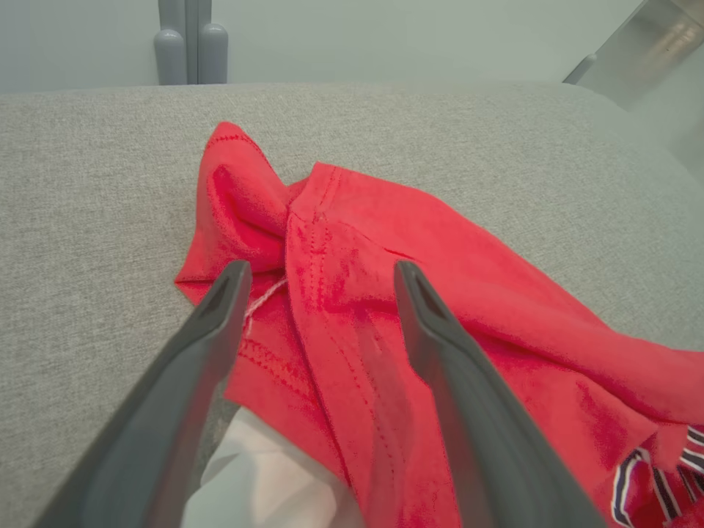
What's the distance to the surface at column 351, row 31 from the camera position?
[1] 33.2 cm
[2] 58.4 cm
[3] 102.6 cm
2
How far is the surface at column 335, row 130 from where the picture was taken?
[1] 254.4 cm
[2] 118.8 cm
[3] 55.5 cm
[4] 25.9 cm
4
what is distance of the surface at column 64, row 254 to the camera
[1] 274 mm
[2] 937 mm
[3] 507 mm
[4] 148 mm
4
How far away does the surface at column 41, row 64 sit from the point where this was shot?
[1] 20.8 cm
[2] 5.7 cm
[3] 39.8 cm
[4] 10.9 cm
3
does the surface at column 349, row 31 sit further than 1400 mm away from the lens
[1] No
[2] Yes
1
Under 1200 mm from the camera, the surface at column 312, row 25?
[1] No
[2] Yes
2
